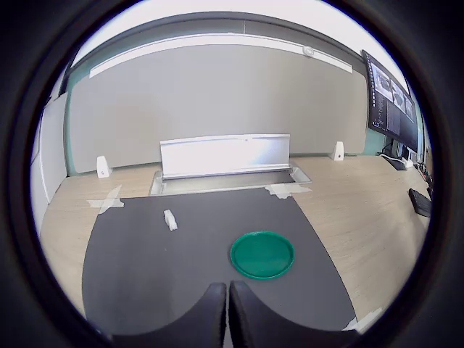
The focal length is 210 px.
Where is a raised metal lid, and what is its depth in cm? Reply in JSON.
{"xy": [224, 155], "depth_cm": 48.4}
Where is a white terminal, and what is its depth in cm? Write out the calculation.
Location: (170, 220)
Endpoints: (166, 209), (174, 230)
Size in the image = √((174 − 166)² + (230 − 209)²) = 22 px
True size ≈ 3.4 cm
Distance from the camera = focal length × true size / size in the image = 210 × 3.4 / 22 = 32.5 cm
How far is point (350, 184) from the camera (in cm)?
43.0
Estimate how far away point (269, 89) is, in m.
0.43
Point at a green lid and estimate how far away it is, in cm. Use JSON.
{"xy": [263, 254], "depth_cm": 26.1}
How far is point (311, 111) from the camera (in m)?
0.48
